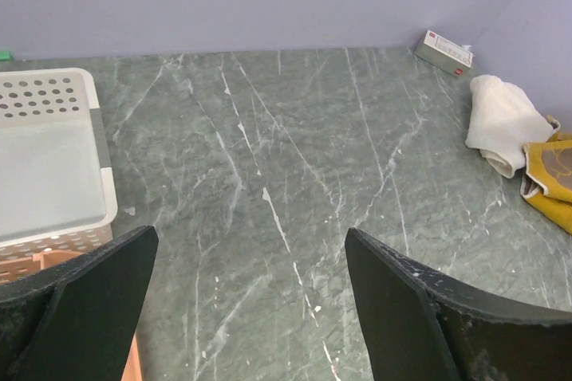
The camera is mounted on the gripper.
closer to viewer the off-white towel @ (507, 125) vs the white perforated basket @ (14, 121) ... the white perforated basket
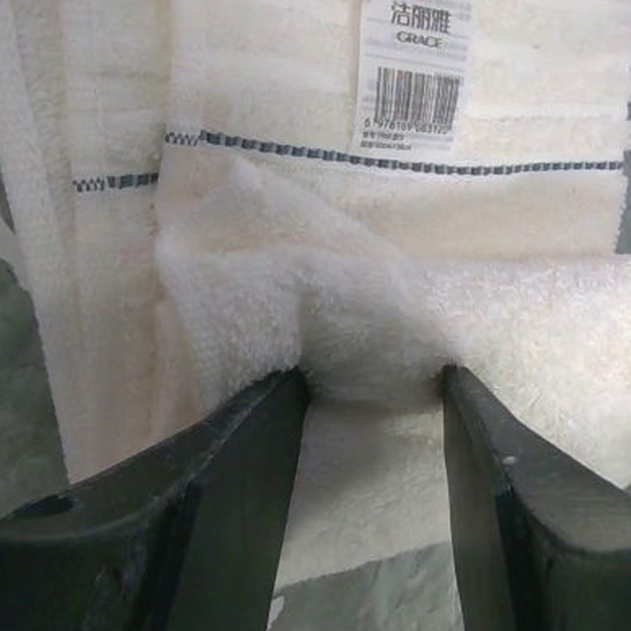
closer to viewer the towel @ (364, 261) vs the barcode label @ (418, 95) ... the towel
